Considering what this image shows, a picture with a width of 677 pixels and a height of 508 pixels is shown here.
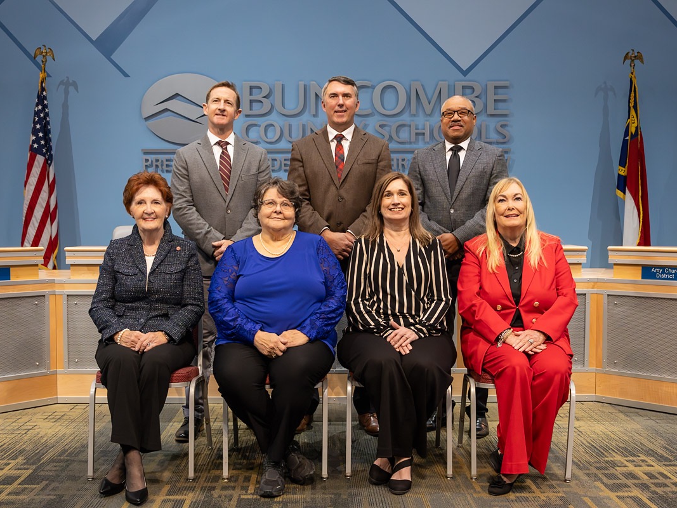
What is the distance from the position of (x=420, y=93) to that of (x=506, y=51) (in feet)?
2.90

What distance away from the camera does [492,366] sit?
2.82 metres

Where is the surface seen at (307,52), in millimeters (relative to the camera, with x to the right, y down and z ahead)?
(-287, -1855, 5734)

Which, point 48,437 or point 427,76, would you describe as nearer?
point 48,437

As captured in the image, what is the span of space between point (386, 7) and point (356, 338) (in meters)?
3.86

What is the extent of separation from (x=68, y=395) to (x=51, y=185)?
243 cm

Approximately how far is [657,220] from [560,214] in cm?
92

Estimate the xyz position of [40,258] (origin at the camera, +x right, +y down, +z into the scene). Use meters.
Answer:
(-1.91, 0.03, 3.96)

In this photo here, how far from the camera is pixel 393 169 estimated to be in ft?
18.9

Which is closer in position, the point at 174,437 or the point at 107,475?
the point at 107,475

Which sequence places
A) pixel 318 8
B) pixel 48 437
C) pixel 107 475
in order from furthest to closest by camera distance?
1. pixel 318 8
2. pixel 48 437
3. pixel 107 475

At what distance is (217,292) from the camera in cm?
293

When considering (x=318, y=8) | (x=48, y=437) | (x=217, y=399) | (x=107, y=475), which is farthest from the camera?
(x=318, y=8)

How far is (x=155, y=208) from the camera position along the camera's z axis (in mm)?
2952

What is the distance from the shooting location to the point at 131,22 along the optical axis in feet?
18.7

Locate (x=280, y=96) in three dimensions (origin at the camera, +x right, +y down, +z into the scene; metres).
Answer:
(-0.53, -1.45, 5.71)

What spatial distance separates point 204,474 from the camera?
113 inches

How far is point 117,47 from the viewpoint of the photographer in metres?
5.73

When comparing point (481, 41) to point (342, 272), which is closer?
point (342, 272)

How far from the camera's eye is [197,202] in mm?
3407

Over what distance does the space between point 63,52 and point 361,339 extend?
177 inches

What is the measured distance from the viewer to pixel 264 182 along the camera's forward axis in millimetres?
3259

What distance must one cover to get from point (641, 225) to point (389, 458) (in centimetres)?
400
